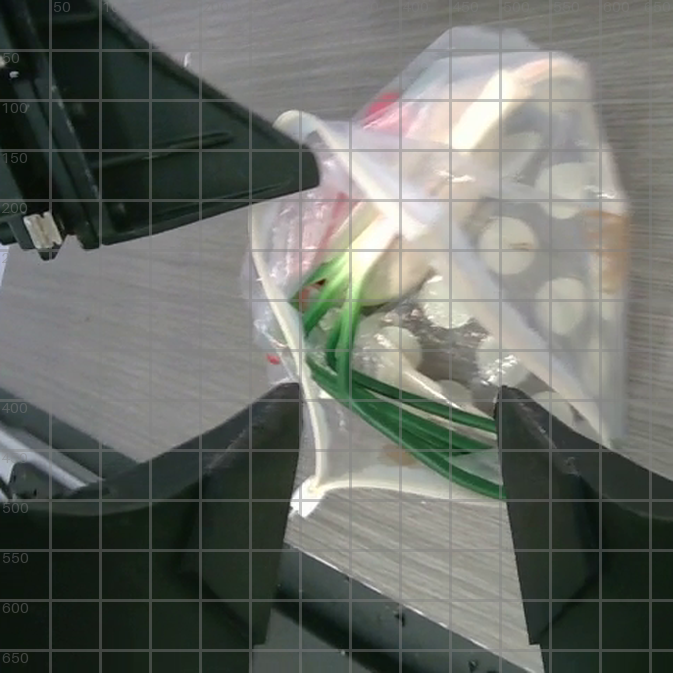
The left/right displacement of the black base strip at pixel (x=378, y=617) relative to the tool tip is 1.3cm to the left.
